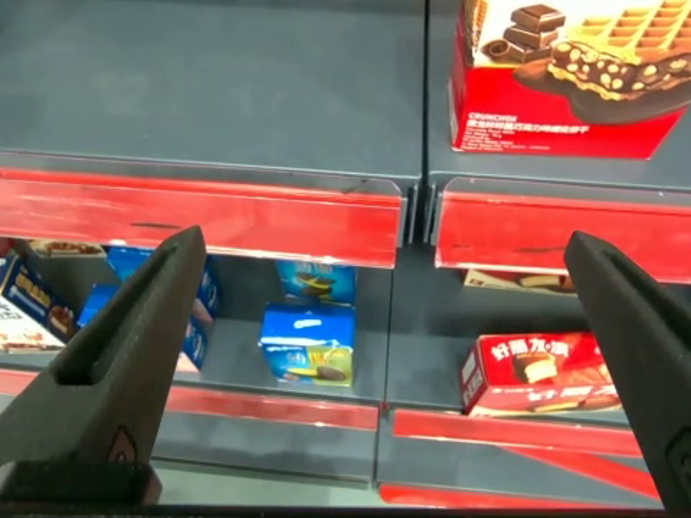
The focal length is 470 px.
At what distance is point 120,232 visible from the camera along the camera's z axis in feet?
0.83

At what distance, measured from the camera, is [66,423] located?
2.77 inches

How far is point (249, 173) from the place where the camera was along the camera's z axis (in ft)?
0.78

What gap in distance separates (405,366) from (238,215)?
0.39 m

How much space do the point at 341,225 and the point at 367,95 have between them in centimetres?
7.8

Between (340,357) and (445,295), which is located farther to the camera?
(445,295)

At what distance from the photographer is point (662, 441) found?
0.279 feet

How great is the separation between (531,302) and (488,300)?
56 mm

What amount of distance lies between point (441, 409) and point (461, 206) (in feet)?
1.27

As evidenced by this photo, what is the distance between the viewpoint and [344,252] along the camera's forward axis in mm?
248

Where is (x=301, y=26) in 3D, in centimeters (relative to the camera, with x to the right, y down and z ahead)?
(-2.7, -14.6, 29.4)

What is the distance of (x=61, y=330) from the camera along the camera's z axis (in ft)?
1.86

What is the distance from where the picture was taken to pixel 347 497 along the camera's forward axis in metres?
0.80

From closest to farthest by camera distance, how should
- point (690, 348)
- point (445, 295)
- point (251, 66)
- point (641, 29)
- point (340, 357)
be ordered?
1. point (690, 348)
2. point (641, 29)
3. point (251, 66)
4. point (340, 357)
5. point (445, 295)

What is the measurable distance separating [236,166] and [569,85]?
0.513 ft

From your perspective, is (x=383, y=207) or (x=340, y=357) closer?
(x=383, y=207)

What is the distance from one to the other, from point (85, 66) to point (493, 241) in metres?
0.26

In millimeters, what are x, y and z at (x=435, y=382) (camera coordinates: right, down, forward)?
(108, 148, 565)

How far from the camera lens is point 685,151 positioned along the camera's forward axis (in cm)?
22.6

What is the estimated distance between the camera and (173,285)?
102 millimetres

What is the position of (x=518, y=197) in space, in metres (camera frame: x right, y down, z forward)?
(0.083, -0.029, 0.224)

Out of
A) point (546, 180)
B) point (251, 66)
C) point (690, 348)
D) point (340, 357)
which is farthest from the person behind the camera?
point (340, 357)

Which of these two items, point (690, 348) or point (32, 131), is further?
point (32, 131)
